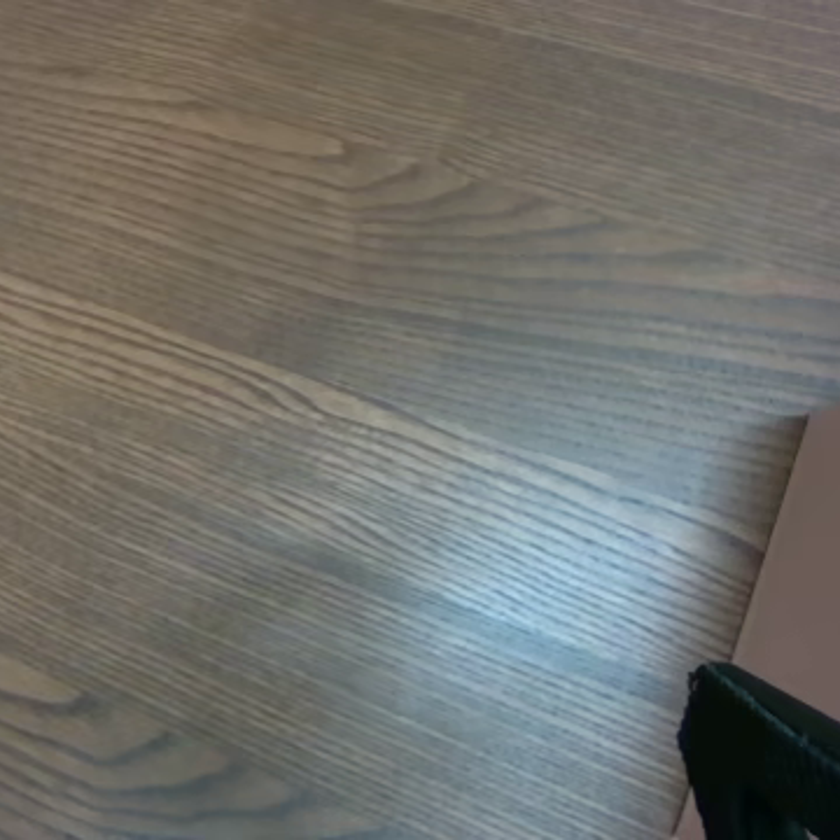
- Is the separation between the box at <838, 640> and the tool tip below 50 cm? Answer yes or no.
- Yes
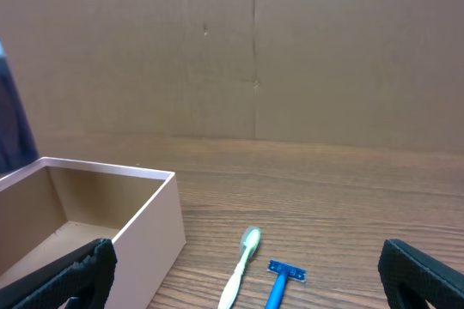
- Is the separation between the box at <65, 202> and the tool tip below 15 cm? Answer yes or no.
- No
